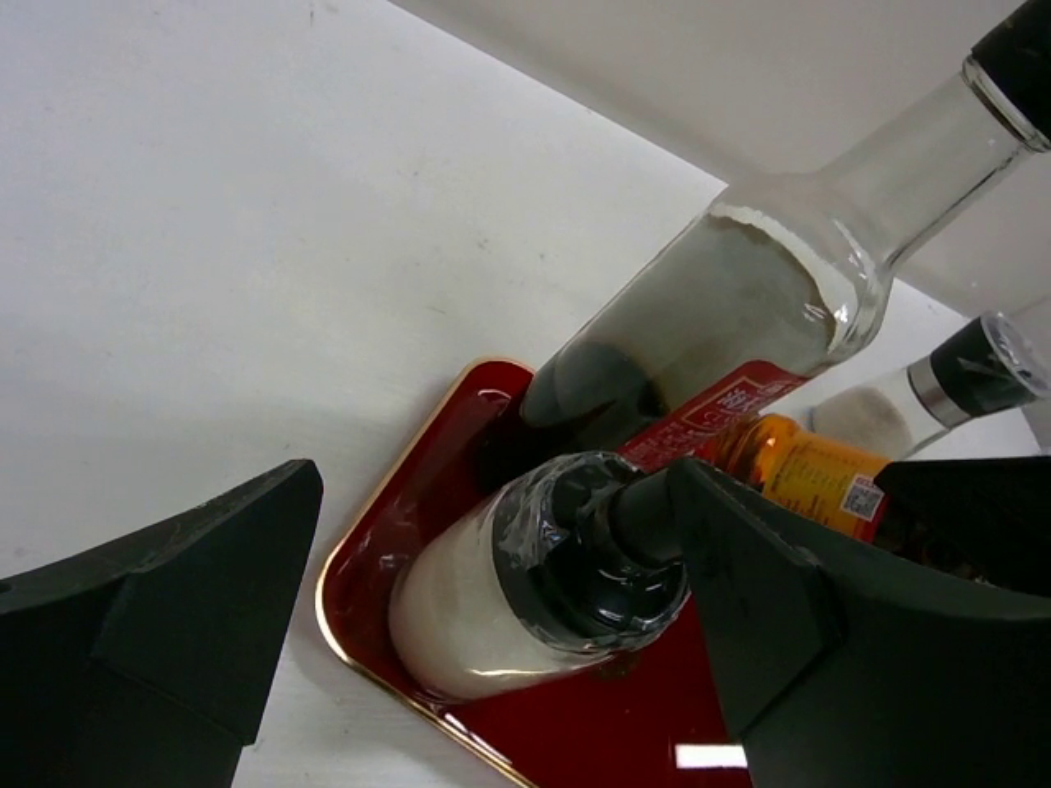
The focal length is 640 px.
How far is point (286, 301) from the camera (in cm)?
30.1
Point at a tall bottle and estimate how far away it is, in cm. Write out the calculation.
Pixel: (767, 291)
Opposite edges: (743, 183), (849, 354)
Apparent size = sqrt((849 - 743)^2 + (354 - 183)^2) = 201 px
True size: about 6.1 cm
Distance = focal length * true size / apparent size = 640 * 6.1 / 201 = 19.4 cm
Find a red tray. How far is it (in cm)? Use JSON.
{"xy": [626, 723], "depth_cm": 28.2}
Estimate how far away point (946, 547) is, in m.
0.26
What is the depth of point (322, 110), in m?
0.38
